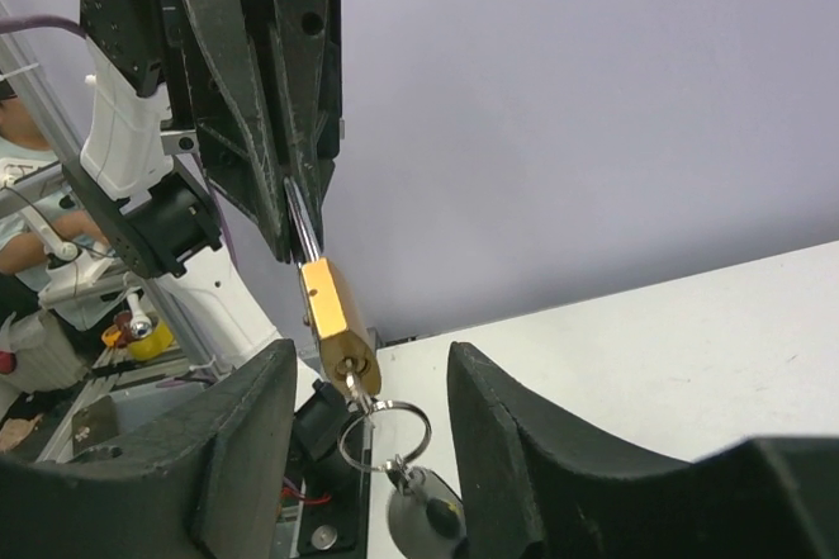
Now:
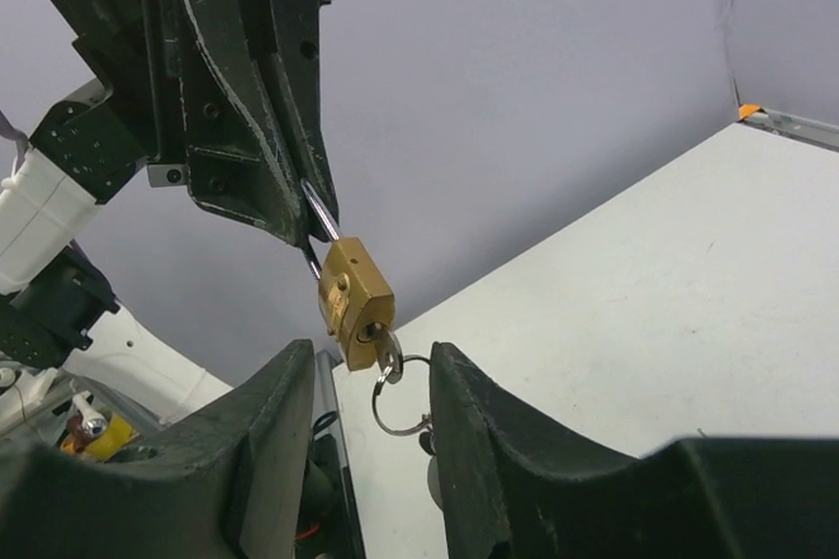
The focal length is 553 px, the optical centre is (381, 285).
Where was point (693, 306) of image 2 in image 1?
[756, 413]
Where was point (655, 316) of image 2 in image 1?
[714, 409]
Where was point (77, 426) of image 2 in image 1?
[125, 323]
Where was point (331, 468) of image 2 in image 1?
[355, 446]
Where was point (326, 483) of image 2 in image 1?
[344, 463]
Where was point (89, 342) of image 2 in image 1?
[183, 272]
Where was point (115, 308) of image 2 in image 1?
[217, 246]
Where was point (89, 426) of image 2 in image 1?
[136, 327]
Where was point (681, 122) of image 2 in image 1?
[799, 218]
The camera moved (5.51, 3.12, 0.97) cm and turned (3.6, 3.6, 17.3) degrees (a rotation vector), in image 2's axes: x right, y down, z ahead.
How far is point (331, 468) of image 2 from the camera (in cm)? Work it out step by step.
Same point in image 1: (355, 446)
Lens distortion: small
With the camera's turn undone = (355, 446) rotated by (-3.6, -3.6, -17.3) degrees = (375, 490)
Disparity in x = 375 - 331 = 44 px
Pixels from centre = 375 - 381 = -6 px
Depth = (focal length * move right - pixels from centre * move ahead) / disparity = (553 * 5.51 - (-6) * 0.97) / 44 = (3047.03 - (-5.82)) / 44 = 3052.85 / 44 = 69.4 cm
